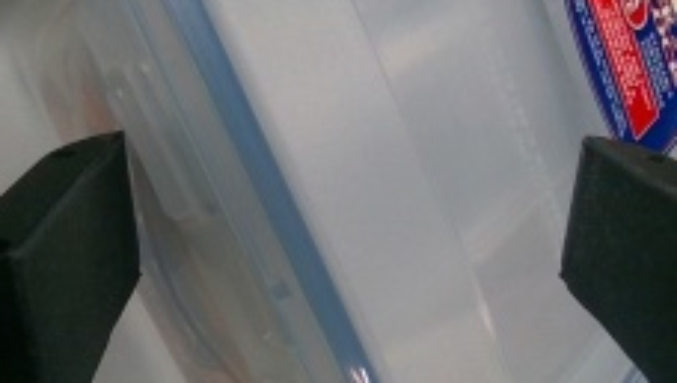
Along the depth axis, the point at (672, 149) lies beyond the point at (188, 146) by 0.065 m.
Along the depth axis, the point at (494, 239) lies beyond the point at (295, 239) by 0.021 m.
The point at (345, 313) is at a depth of 0.072 m.
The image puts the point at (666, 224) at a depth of 0.070 m.
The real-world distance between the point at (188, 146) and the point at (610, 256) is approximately 0.051 m.
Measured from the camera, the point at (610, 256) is 0.078 m away.
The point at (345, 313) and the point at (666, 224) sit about 0.036 m from each other.
